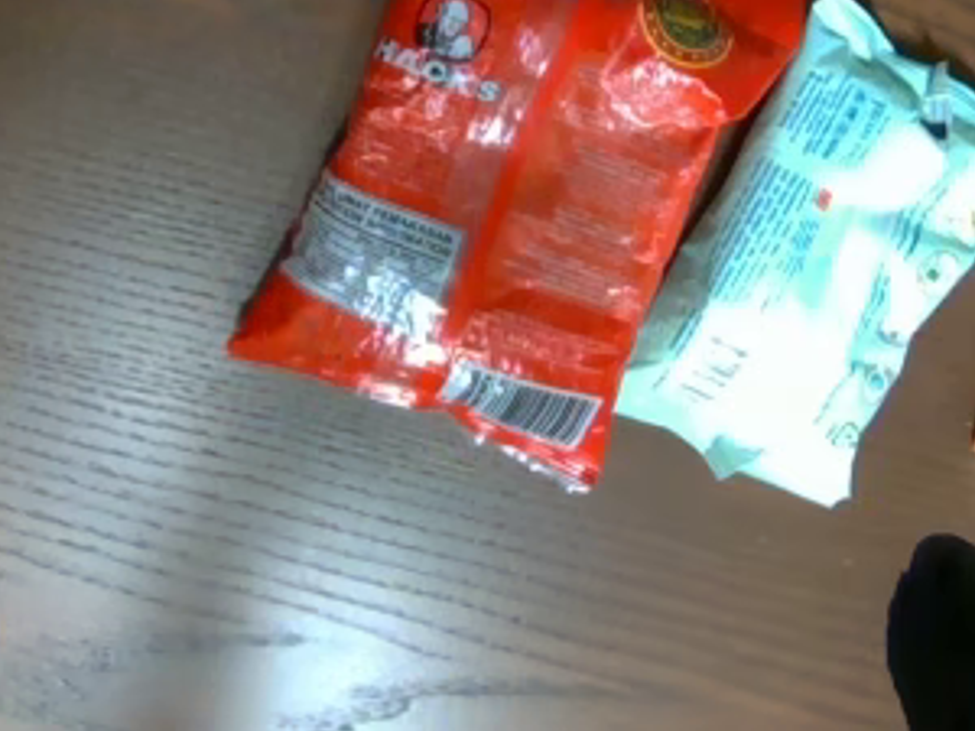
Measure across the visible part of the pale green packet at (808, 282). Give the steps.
True size ≈ 12.6 cm
Edges: (702, 449), (944, 72)
Size in the image = √((944 − 702)² + (449 − 72)²) = 448 px
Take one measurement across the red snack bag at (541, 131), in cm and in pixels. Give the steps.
True size ≈ 8.8 cm
Edges: (372, 66), (693, 190)
Size in the image = √((693 − 372)² + (190 − 66)²) = 344 px
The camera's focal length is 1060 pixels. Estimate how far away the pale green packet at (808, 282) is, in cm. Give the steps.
Depth = focal length × true size ÷ size in the image = 1060 × 12.6 ÷ 448 = 29.8 cm
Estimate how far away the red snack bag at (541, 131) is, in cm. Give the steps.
Depth = focal length × true size ÷ size in the image = 1060 × 8.8 ÷ 344 = 27.1 cm
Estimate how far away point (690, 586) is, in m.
0.337
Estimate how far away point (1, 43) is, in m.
0.283
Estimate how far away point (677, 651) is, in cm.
34.2
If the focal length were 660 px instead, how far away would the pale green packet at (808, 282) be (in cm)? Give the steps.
Depth = focal length × true size ÷ size in the image = 660 × 12.6 ÷ 448 = 18.6 cm
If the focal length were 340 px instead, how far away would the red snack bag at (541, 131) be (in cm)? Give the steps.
Depth = focal length × true size ÷ size in the image = 340 × 8.8 ÷ 344 = 8.7 cm
